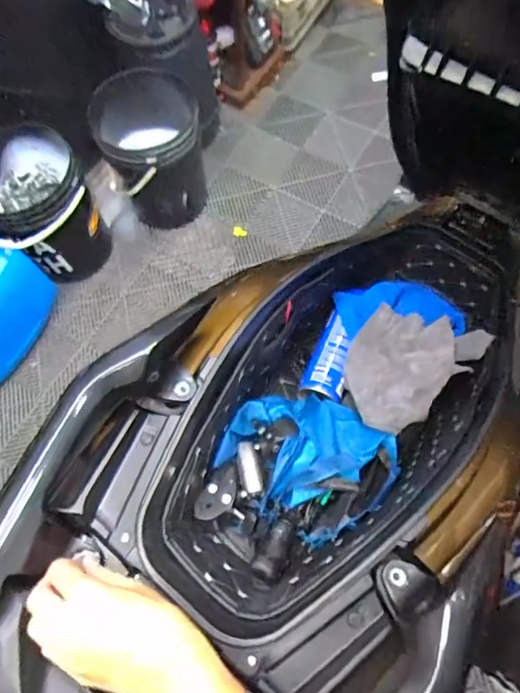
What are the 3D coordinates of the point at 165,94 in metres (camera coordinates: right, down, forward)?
(-0.291, -0.772, 1.455)

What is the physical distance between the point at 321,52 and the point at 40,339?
1.56 meters

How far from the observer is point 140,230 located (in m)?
1.59

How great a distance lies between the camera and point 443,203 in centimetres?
81.0

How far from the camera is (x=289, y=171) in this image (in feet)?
5.57

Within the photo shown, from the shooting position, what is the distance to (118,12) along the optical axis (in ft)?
4.46

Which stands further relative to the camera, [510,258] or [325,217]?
[325,217]

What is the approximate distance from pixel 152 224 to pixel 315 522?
1275 mm

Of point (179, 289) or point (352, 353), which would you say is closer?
point (352, 353)

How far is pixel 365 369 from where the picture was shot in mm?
697

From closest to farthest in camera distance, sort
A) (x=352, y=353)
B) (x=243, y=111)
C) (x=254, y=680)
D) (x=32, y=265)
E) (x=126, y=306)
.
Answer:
(x=254, y=680) < (x=352, y=353) < (x=32, y=265) < (x=126, y=306) < (x=243, y=111)

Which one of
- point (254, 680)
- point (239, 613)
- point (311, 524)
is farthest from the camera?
point (311, 524)

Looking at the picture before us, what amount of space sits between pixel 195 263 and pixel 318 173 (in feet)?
1.82

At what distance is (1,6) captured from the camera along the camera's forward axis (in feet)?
4.31

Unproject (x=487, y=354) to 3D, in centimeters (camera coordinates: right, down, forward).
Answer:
(33.6, 1.3, 69.9)

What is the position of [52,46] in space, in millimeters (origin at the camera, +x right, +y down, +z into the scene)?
(-604, -876, 1383)

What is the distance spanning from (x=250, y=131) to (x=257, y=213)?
0.36 m

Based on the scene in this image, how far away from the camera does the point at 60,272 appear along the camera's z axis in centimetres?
146.7

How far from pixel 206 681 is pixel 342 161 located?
1.66m

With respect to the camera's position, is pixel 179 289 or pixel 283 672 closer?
pixel 283 672

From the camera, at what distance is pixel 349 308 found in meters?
0.79

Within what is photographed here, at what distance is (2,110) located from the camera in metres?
1.30

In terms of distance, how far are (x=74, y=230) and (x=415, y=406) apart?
1.17 meters
